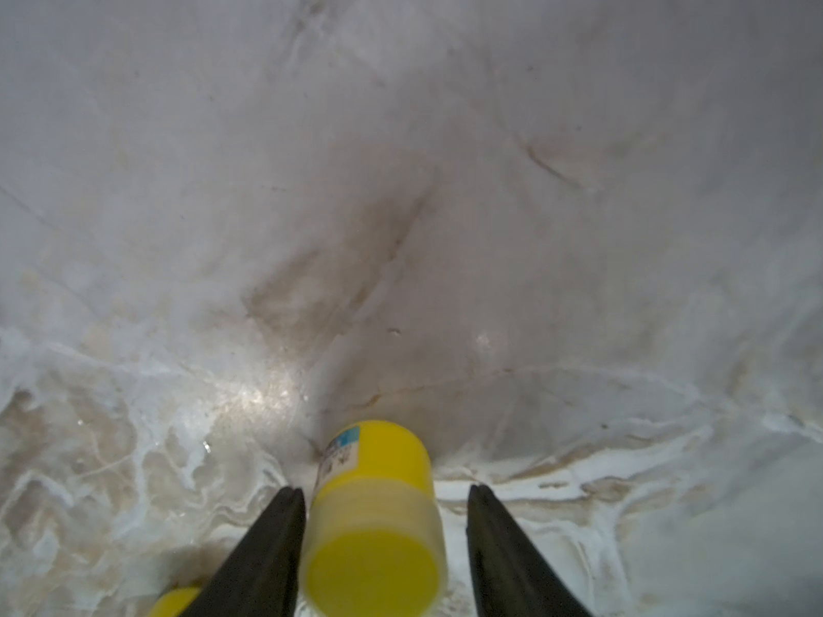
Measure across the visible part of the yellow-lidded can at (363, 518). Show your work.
Physical size ~ 3.2 cm
Edges: (308, 518), (440, 518)
Size in the image = 440 - 308 = 132 px
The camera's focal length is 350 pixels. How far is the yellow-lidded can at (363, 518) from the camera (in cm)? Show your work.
Distance = focal length * physical size / size in the image = 350 * 3.2 / 132 = 8.5 cm
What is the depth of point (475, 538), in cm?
8.9
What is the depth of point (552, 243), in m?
0.089
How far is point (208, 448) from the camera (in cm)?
10.6
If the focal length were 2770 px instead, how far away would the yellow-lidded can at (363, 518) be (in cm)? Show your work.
Distance = focal length * physical size / size in the image = 2770 * 3.2 / 132 = 67.2 cm
